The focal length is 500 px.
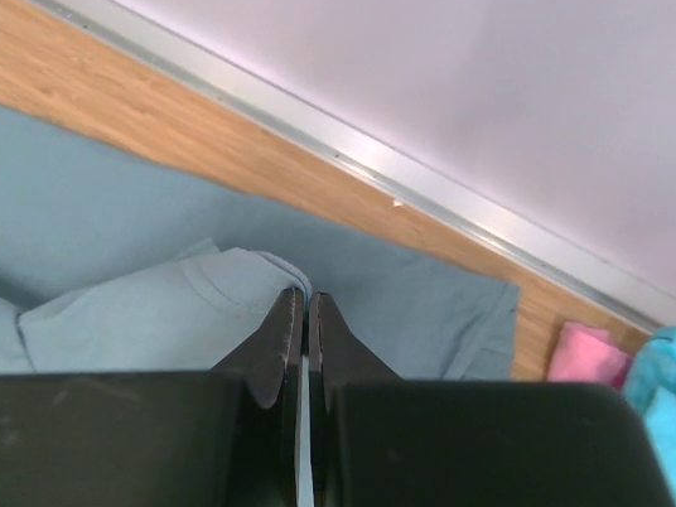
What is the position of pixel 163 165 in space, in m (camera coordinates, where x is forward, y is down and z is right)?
(0.340, -0.061, -0.123)

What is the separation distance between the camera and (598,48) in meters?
0.19

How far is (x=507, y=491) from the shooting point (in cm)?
3.1

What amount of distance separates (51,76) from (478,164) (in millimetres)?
310

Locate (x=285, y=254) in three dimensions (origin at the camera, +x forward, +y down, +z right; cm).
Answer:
(33.5, 0.0, -3.6)

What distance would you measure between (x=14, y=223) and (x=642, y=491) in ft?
1.26

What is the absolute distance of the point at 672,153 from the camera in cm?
22.0

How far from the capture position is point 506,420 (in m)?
0.03

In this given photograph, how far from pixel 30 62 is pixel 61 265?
0.16m

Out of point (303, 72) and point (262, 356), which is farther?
point (303, 72)

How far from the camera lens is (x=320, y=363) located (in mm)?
91

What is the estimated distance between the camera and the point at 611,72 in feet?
0.64

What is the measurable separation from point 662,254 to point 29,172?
1.369 feet

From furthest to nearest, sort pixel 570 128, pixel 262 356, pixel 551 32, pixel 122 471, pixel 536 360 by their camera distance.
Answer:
pixel 536 360
pixel 570 128
pixel 551 32
pixel 262 356
pixel 122 471

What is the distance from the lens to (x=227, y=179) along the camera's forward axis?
1.120ft

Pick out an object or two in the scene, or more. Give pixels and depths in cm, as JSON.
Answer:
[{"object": "cloth", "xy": [149, 309], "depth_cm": 31.3}, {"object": "back wall rail", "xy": [390, 164], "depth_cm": 34.7}]

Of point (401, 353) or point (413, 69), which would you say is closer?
point (413, 69)

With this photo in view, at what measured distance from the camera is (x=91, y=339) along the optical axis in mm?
310
